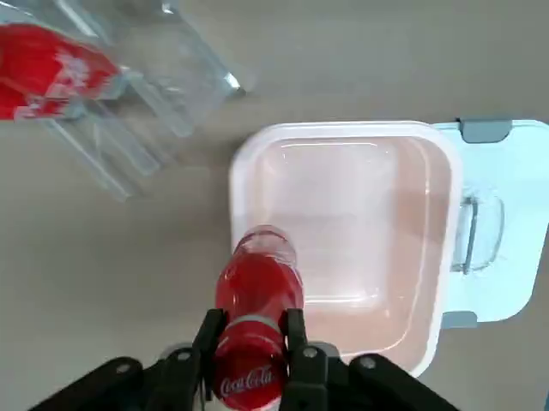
What's the depth of the pink basket at (339, 134) in this frame? Use a full sentence.
Answer:
From where the picture was taken, the pink basket at (339, 134) is about 12.8 inches away.
Between the spot at (420, 148) and the Coca-Cola bottle at (256, 321), what's the distance? Use a full sentence.
Answer:
The spot at (420, 148) and the Coca-Cola bottle at (256, 321) are 12.3 inches apart.
which of the Coca-Cola bottle at (256, 321) and the spot at (75, 282) does the camera see from farther away
Use a full sentence.
Answer:
Of the Coca-Cola bottle at (256, 321) and the spot at (75, 282), the more remote from the camera is the spot at (75, 282).
How far does the spot at (455, 111) lie from the point of view of this shot? Use a full sentence.
Answer:
The spot at (455, 111) lies at roughly 17.8 inches from the camera.
Compare the depth of the spot at (285, 165) and the spot at (420, 148). Which is farther? Use a full sentence.
Answer:
Between the spot at (285, 165) and the spot at (420, 148), the greater distance from the camera belongs to the spot at (285, 165).
Of the spot at (471, 127) and the spot at (160, 290), which is a longer way from the camera? Use a full sentence.
Answer:
As for the spot at (471, 127) and the spot at (160, 290), the farther away is the spot at (160, 290).
Not the pixel distance, the real one: how far is the pink basket at (339, 134) from the spot at (160, 290)? Use a full sentence.
Answer:
From the pink basket at (339, 134) to the spot at (160, 290) it is 15.3 inches.
The spot at (283, 25) is how far from the camera? Use a full sentence.
Answer:
In camera coordinates, the spot at (283, 25) has a depth of 16.5 inches.
